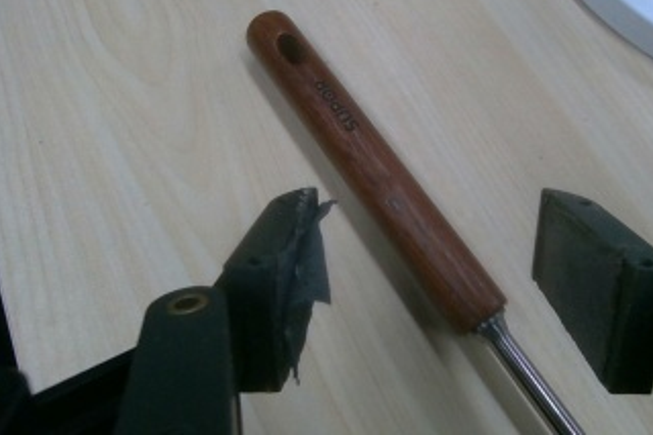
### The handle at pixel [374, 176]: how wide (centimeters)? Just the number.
1.7

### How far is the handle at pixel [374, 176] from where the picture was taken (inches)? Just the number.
5.2

